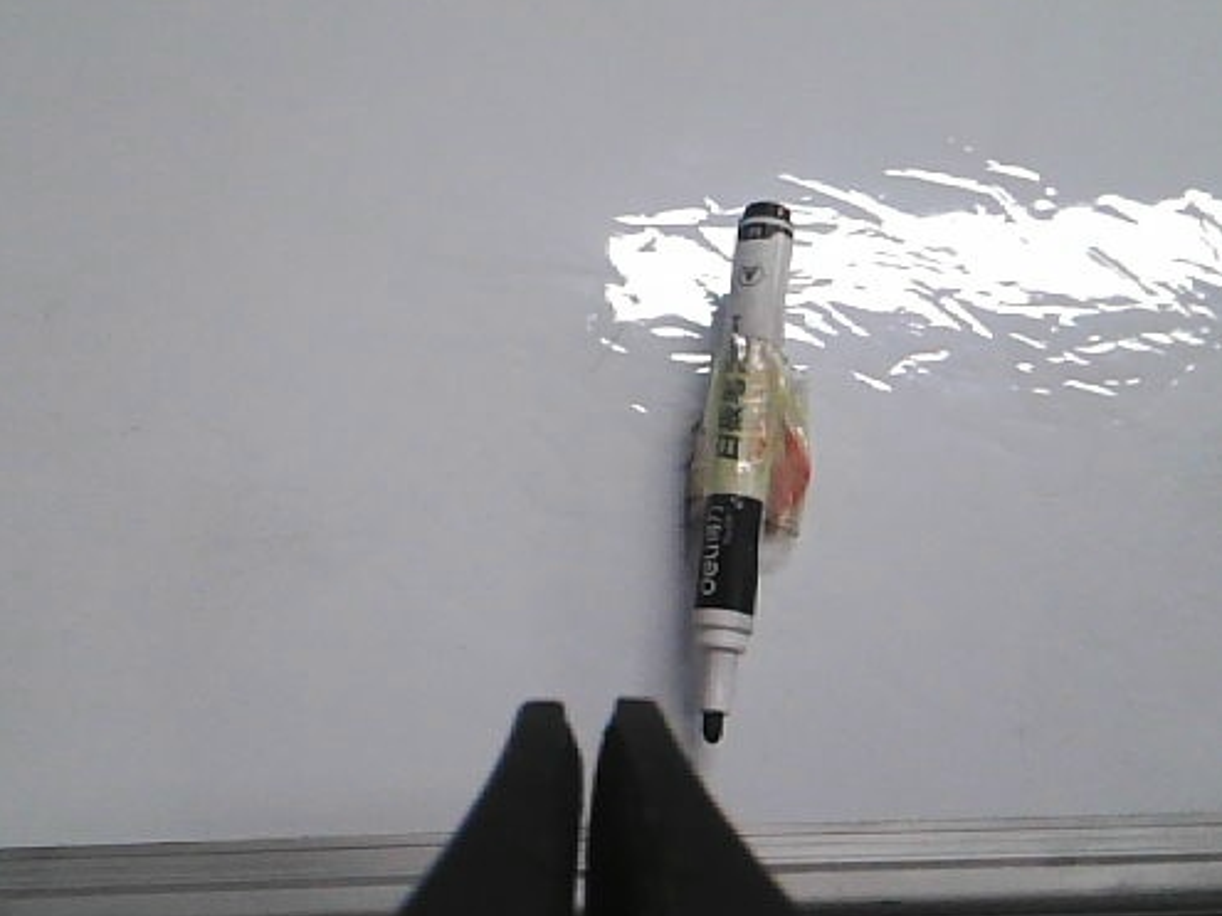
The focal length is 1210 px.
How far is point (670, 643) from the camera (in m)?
0.307
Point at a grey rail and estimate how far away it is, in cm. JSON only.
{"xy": [1030, 875], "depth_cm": 28.9}
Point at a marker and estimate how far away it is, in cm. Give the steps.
Location: (734, 480)
Edges: (716, 740), (761, 203)
Span in pixels = sqrt((761 - 716)^2 + (740 - 203)^2) = 539 px
Physical span: about 13.7 cm
Distance = focal length * physical span / span in pixels = 1210 * 13.7 / 539 = 30.8 cm
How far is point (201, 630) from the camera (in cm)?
30.1
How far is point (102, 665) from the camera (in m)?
0.297
